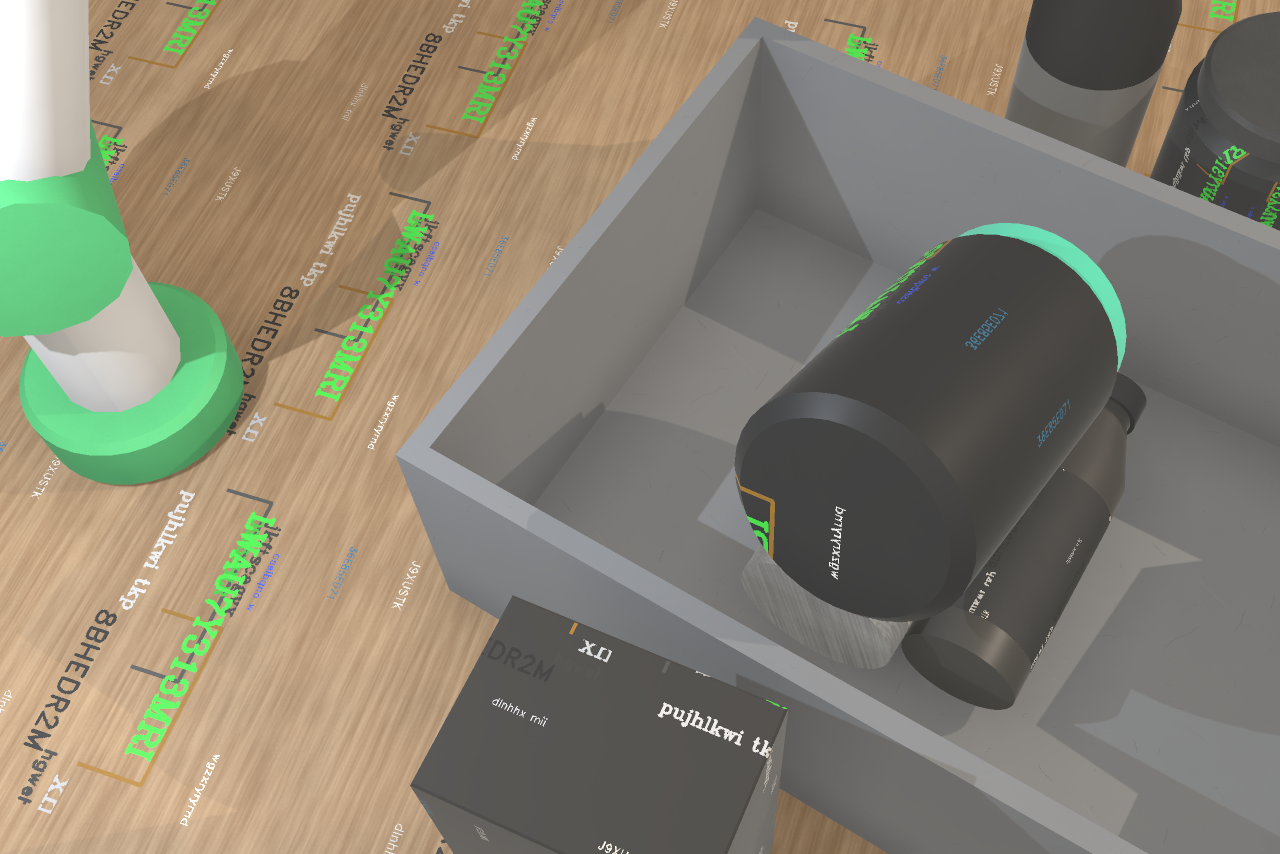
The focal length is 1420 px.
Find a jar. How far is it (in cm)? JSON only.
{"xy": [932, 422], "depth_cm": 44.0}
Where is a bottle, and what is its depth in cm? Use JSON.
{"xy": [1030, 570], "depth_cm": 56.0}
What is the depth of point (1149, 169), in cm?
72.6
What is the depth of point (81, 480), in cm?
66.3
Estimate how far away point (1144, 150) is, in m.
0.732
